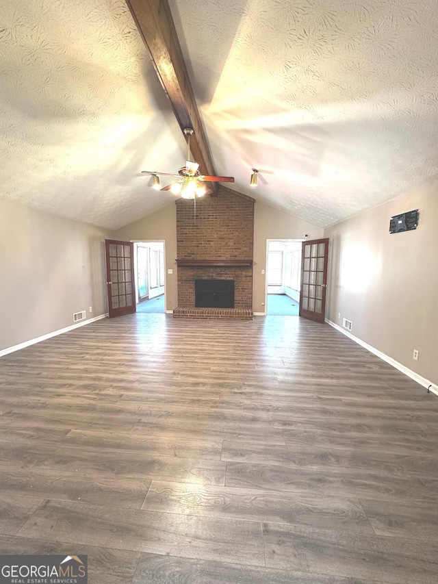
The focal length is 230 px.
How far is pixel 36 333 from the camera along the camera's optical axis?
4.07 m

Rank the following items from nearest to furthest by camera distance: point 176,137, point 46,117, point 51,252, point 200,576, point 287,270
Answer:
1. point 200,576
2. point 46,117
3. point 176,137
4. point 51,252
5. point 287,270

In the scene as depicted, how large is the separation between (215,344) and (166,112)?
336cm

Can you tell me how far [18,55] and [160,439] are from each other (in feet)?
10.3

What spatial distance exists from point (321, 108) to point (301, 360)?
2913 mm

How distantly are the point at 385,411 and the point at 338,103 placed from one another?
2.77 meters

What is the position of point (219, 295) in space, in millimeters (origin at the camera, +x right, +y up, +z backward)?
(9, -94, -6379)

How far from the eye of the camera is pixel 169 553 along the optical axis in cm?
108

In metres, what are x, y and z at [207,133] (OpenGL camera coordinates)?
(-0.18, 2.37, -3.48)

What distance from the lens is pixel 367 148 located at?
2371 millimetres

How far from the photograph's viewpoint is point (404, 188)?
9.50 ft

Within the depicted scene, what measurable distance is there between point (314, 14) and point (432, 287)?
2650 millimetres

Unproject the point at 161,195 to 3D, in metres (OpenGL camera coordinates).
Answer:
(-1.38, 2.30, -5.54)

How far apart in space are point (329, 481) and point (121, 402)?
185cm

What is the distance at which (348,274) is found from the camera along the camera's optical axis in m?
4.52

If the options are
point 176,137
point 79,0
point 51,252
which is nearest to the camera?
point 79,0

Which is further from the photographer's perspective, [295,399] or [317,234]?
[317,234]

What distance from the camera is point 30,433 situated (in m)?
1.87

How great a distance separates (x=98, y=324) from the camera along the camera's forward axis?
210 inches

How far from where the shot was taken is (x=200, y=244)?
6.29 metres

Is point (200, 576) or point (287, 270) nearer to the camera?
point (200, 576)

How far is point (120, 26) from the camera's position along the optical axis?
1711 millimetres

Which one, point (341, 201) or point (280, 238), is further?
point (280, 238)
